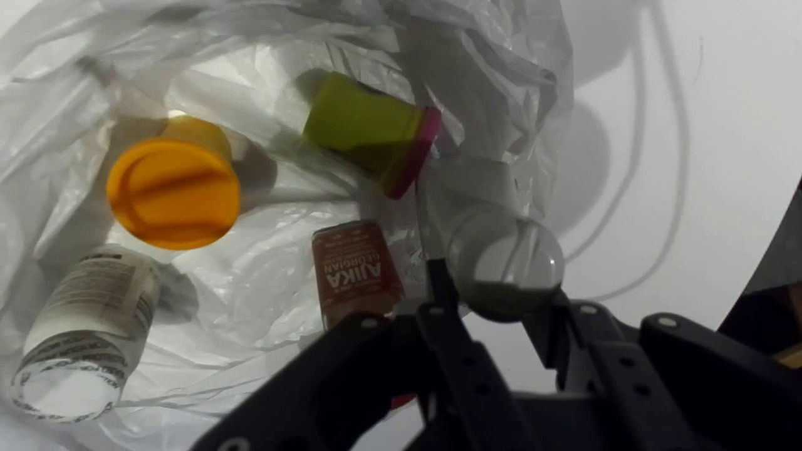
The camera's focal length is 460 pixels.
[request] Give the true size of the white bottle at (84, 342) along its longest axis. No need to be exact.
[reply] 9 cm.
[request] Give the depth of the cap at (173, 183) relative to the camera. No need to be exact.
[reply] 19 cm.
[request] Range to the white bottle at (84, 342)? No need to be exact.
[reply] 19 cm.
